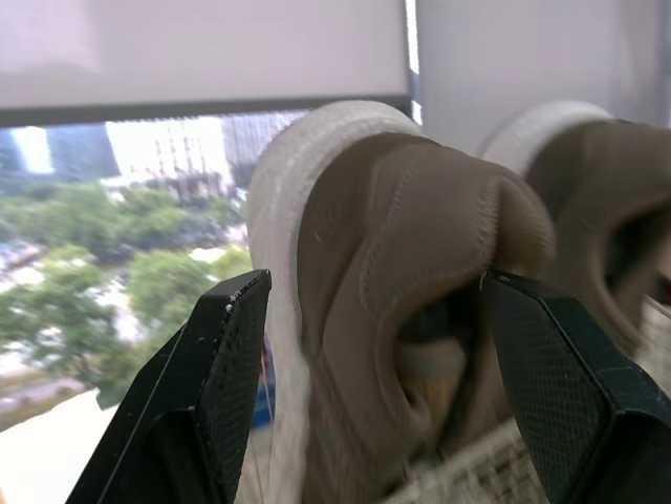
quick check: point <323, 383> or point <506, 289> closer to cam? Reply in plain English. -> When point <323, 383> and point <506, 289> are compared by distance to the camera, the closer is point <506, 289>.
What's the depth of point <226, 486> in this frame in cm? Reply in plain English. -> The distance between the lens and point <226, 486> is 6.9 cm.
What's the depth of point <203, 313> in this frame in cm? Reply in plain English. -> Relative to the camera, point <203, 313> sits at a depth of 7.6 cm.
